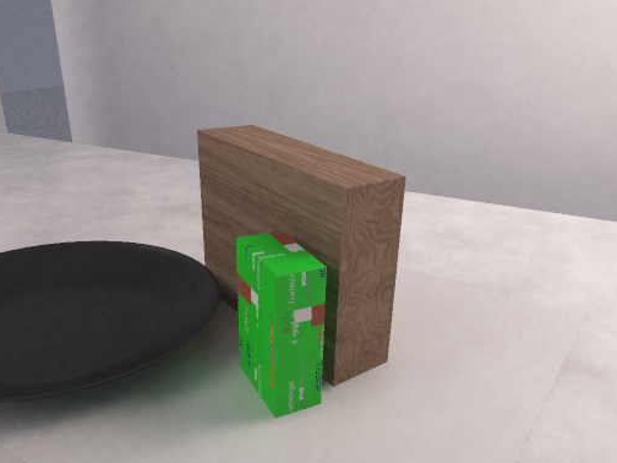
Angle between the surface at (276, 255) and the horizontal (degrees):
0 deg
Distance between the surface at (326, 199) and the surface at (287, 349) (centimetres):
7.9 cm
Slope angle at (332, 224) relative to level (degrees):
90 deg
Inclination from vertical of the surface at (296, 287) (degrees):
0 deg
